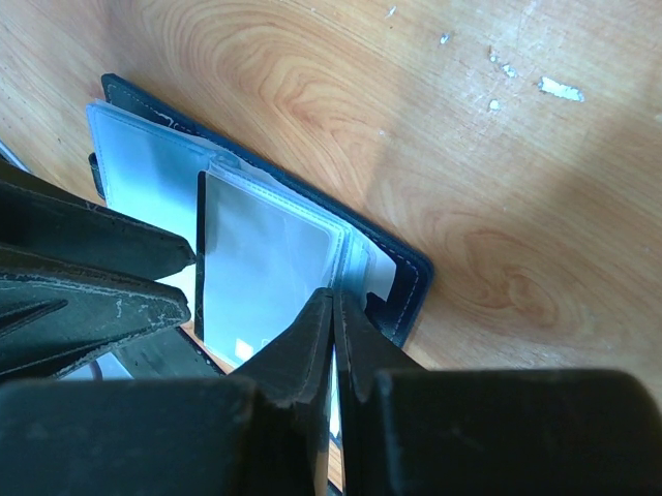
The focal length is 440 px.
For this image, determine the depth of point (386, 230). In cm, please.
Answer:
Approx. 13.0 cm.
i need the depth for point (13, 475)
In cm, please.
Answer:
Approx. 3.0 cm.
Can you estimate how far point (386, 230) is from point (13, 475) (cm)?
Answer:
Approx. 10.9 cm.
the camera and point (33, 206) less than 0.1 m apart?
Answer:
No.
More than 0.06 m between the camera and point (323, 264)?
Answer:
Yes.
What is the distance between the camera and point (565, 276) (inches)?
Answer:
Approx. 4.0 in.
